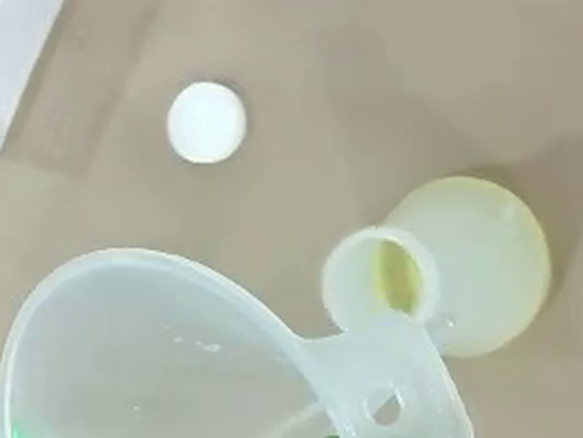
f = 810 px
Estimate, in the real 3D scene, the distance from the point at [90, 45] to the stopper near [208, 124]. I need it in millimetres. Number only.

129

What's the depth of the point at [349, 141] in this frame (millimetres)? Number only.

504

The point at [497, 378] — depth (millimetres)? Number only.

464

